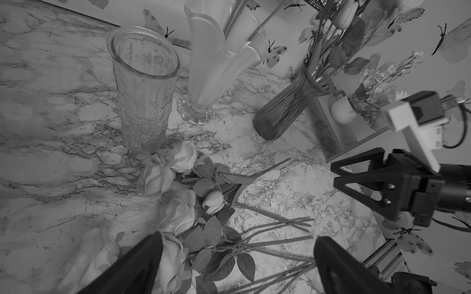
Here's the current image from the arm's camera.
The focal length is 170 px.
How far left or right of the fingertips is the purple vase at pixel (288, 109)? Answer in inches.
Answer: 5.0 in to the right, approximately.
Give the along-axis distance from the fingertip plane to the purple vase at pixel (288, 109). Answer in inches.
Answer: 13.8 in forward.
